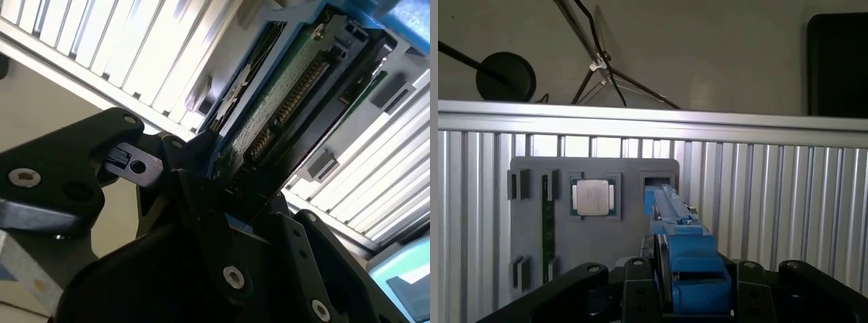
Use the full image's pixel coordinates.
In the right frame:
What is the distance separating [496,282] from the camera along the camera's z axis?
0.329 meters

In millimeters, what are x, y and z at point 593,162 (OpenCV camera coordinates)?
(-75, -3, 340)

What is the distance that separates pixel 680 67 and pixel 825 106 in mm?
635

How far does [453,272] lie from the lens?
1.071ft

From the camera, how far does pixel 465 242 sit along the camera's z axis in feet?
1.079

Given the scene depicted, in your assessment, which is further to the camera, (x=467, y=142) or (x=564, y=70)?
(x=564, y=70)

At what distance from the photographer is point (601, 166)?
34.0cm

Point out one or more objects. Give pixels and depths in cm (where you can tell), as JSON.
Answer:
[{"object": "pocket", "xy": [657, 181]}, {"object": "fixture", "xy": [532, 242], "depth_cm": 31.9}]

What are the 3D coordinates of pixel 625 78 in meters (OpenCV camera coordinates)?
(-0.109, -0.341, 1.046)

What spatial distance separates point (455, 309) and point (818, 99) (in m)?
1.289

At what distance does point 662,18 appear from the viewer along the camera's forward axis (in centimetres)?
123.4

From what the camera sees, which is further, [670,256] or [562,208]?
[562,208]

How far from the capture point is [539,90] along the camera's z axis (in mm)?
1178

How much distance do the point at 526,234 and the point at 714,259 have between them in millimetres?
280

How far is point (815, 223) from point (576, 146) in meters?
0.332

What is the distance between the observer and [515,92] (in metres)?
1.129

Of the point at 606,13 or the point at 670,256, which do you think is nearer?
the point at 670,256

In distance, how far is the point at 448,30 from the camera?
3.875 ft
